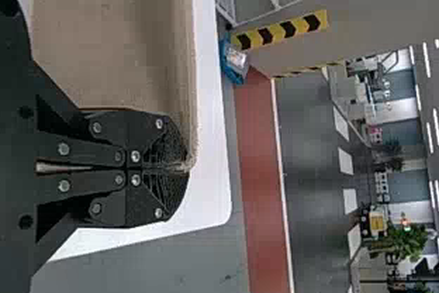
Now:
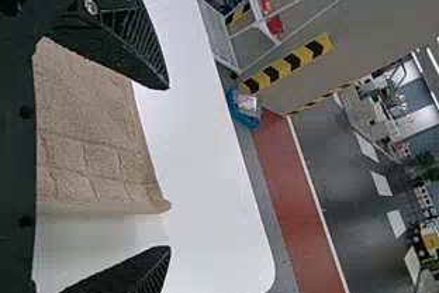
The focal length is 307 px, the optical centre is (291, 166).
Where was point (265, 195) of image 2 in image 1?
[234, 148]
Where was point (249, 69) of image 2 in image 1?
[245, 25]
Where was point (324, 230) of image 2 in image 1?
[281, 191]
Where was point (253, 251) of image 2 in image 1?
[219, 194]
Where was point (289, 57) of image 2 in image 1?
[285, 24]
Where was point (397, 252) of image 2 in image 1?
[343, 227]
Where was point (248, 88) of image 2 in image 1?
[240, 43]
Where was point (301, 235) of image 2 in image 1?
[259, 192]
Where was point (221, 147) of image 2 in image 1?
[211, 117]
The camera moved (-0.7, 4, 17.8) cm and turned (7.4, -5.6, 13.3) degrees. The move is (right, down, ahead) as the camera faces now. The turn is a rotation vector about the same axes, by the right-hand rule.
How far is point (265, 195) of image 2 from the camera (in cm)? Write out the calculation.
Same point in image 1: (234, 148)
Lens distortion: small
With the camera's turn undone = (234, 148) rotated by (-7.4, 5.6, -13.3) degrees = (266, 197)
Shift in y = 197 − 195 = 2 px, too small to triangulate
Depth by eye ≈ 217.3 cm
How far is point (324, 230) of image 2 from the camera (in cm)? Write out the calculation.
Same point in image 1: (281, 191)
Lens distortion: small
With the camera's turn undone = (281, 191) rotated by (-7.4, 5.6, -13.3) degrees = (322, 230)
Shift in x = 322 − 324 = -2 px, too small to triangulate
Depth by eye ≈ 295.6 cm
